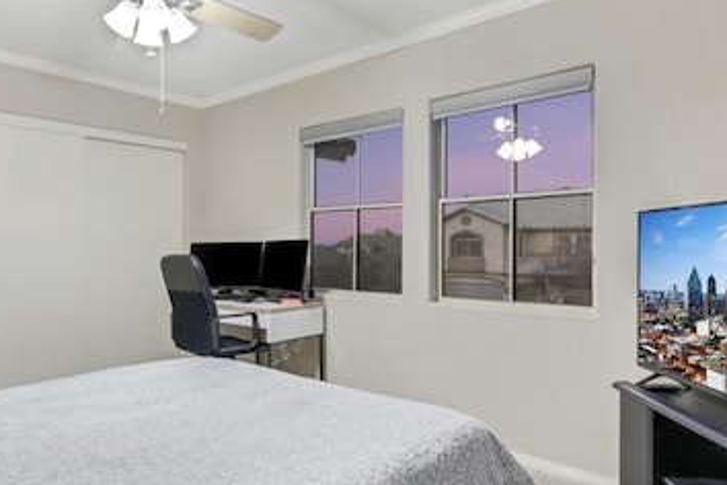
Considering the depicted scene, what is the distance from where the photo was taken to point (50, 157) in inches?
137

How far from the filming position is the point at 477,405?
9.78 feet

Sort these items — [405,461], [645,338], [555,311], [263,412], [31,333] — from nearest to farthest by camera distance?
[405,461]
[263,412]
[645,338]
[555,311]
[31,333]

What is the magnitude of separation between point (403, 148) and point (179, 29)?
1567mm

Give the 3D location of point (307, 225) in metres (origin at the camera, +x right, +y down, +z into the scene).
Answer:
(-0.45, -0.13, 3.90)

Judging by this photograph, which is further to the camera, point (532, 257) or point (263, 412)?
point (532, 257)

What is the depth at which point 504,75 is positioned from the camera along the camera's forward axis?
2934 mm

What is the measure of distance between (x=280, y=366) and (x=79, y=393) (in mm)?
2330

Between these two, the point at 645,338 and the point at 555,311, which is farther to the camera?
the point at 555,311

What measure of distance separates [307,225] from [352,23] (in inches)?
57.3

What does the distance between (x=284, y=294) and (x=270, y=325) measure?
49 cm

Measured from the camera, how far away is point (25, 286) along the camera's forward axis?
3.34 m

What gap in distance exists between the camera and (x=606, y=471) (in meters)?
2.57

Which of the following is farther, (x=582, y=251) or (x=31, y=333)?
(x=31, y=333)

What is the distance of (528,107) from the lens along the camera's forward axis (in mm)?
3018

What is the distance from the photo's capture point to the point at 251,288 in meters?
3.91

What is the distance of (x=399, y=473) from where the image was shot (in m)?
1.27

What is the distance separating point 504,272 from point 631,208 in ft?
2.45

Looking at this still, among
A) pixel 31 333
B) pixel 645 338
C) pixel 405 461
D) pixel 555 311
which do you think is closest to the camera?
pixel 405 461

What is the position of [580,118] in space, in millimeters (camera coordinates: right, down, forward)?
(1099, -641, 2865)

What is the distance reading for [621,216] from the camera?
259 cm

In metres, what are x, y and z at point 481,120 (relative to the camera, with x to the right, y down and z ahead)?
(0.67, -0.72, 3.19)

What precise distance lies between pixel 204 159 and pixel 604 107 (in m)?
3.19
